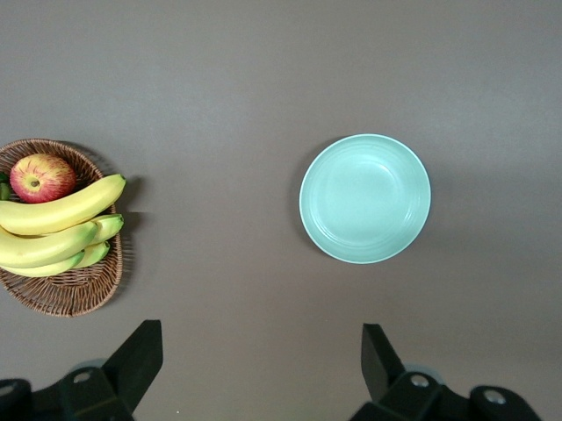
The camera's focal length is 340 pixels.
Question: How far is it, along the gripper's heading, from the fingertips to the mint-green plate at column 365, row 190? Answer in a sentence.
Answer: The along-axis distance from the fingertips to the mint-green plate at column 365, row 190 works out to 37.5 centimeters.

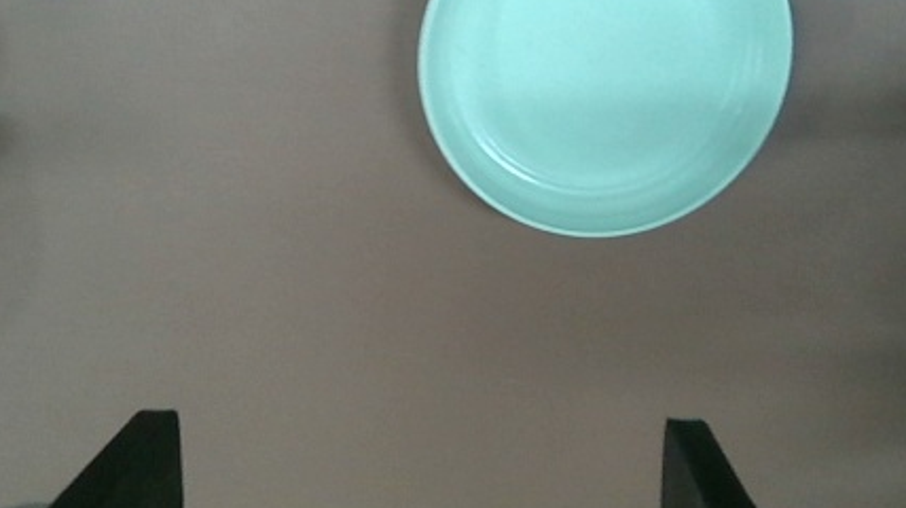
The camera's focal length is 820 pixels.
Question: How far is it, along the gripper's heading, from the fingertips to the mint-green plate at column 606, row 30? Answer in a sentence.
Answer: The along-axis distance from the fingertips to the mint-green plate at column 606, row 30 works out to 29.8 centimeters.

